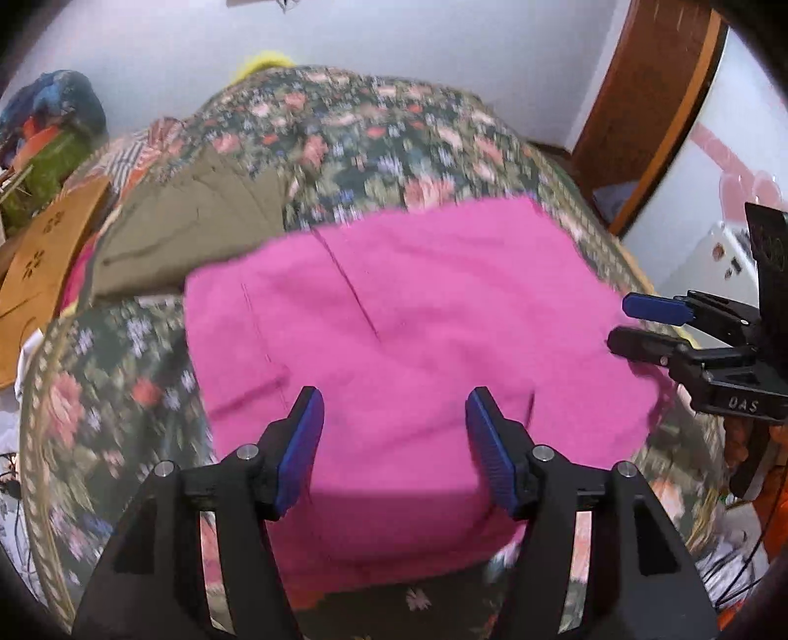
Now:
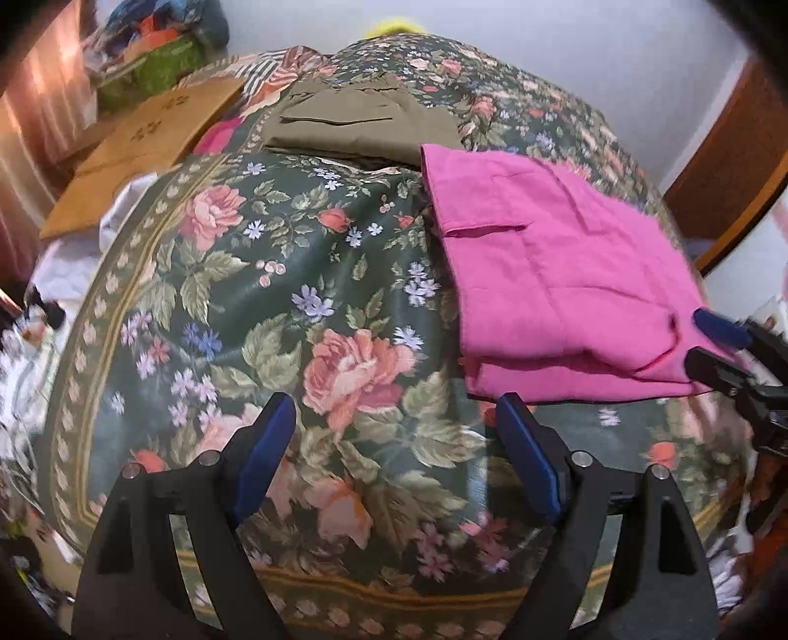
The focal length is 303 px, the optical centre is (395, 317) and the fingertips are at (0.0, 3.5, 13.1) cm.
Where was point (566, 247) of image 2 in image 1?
[348, 385]
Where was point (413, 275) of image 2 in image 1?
[210, 448]
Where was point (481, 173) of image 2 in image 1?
[240, 303]
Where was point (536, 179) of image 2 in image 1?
[308, 278]
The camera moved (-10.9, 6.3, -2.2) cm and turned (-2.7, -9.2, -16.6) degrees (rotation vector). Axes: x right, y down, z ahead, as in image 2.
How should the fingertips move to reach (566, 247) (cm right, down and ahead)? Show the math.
Same point in image 1: (348, 385)
Lens distortion: too large to triangulate
Depth by eye ~ 15.4 cm
Right of the camera ~ 10.0 cm
Down from the camera ~ -4.1 cm
Offset = (right, down, depth) - fingertips = (10.0, -4.1, 15.4) - (0.0, 3.5, 13.1) = (10.0, -7.6, 2.3) cm
Would the fingertips close on that exact spot? no
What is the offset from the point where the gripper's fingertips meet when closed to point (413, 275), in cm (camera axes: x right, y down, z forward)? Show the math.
Same point in image 1: (210, 448)
Lens distortion: too large to triangulate
Depth by eye ~ 18.0 cm
Right of the camera = (x - centre x) * depth / focal length = (413 - 395) * 18.0 / 303 = 1.1 cm
Down from the camera = (y - centre y) * depth / focal length = (275 - 317) * 18.0 / 303 = -2.5 cm
Offset = (right, down, depth) - fingertips = (1.1, -2.5, 18.0) - (0.0, 3.5, 13.1) = (1.1, -6.0, 4.9) cm
Would the fingertips close on that exact spot? no
